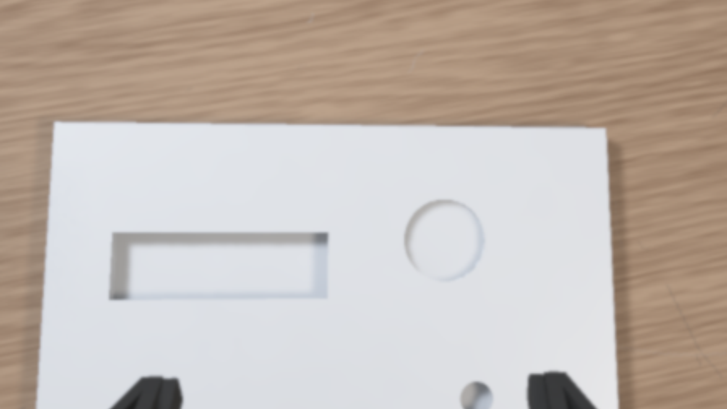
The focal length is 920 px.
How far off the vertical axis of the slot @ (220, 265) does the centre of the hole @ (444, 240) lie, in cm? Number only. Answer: 7.3
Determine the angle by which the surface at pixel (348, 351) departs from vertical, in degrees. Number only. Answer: 90
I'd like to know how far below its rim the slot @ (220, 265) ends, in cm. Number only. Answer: 0.7
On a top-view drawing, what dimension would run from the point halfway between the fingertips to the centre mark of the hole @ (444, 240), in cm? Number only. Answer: 4.6
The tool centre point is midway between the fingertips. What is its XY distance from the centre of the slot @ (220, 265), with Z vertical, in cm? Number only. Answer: 4.2
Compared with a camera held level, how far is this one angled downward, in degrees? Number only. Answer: 85
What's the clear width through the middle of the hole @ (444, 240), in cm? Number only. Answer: 2.7
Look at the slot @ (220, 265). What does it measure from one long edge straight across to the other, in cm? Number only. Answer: 2.1
